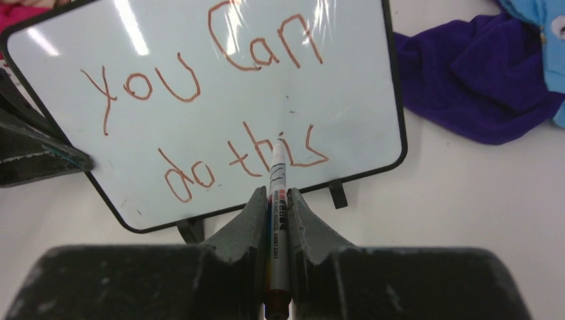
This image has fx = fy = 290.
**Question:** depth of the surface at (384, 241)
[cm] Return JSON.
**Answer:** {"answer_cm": 28.6}

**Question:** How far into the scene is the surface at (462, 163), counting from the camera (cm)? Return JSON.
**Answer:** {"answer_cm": 30.9}

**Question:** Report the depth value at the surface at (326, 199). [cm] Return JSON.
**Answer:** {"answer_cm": 31.4}

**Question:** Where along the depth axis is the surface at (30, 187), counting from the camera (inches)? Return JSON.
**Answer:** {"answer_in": 15.0}

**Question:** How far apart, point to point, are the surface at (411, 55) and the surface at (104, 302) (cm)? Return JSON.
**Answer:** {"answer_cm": 40.1}

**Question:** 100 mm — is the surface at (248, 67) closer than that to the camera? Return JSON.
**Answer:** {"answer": false}

